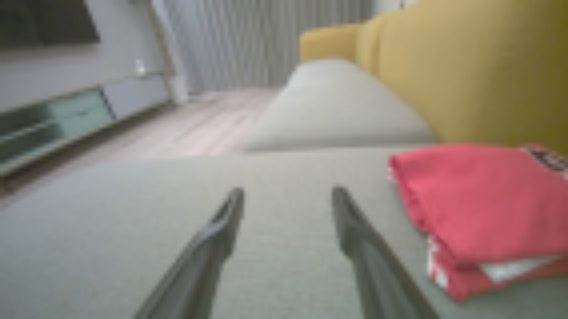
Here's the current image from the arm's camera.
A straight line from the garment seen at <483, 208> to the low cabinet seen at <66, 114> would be 247.9 cm long.
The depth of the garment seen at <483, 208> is 18.7 cm.
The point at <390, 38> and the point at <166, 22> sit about 359.9 cm from each other.
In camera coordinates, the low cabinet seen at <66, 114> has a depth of 167.0 cm.
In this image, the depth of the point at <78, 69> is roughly 201.4 cm.
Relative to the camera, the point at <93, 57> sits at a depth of 215.6 cm.
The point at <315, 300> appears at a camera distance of 18.0 cm.
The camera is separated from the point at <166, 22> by 324.3 cm.
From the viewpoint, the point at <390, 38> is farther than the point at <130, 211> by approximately 75.3 cm.
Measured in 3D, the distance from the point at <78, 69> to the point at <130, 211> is 268.1 cm.
